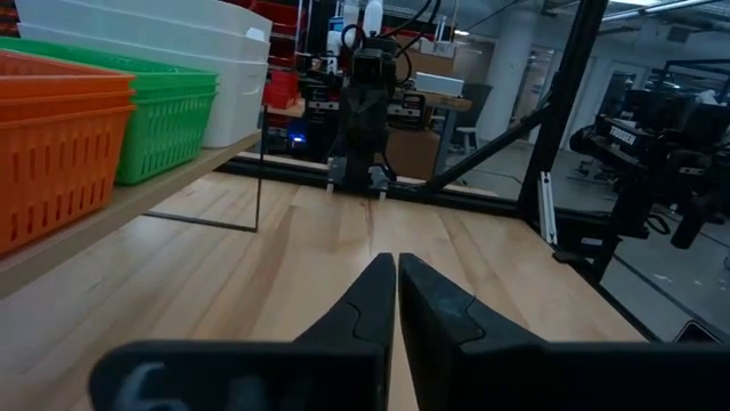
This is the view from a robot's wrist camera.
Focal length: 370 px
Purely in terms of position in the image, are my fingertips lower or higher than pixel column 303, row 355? Higher
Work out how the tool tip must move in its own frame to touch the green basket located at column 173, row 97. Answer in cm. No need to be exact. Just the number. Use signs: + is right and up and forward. [-14, 4, 16]
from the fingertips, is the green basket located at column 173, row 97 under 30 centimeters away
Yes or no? Yes
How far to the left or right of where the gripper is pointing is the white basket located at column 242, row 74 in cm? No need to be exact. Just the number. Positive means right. -13
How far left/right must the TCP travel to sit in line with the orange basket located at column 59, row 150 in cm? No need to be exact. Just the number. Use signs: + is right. -14
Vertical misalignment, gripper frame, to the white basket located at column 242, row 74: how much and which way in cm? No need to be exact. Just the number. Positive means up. 6
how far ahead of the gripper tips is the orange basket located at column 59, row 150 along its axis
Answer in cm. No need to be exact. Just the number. 6
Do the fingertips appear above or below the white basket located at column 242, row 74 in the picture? Below
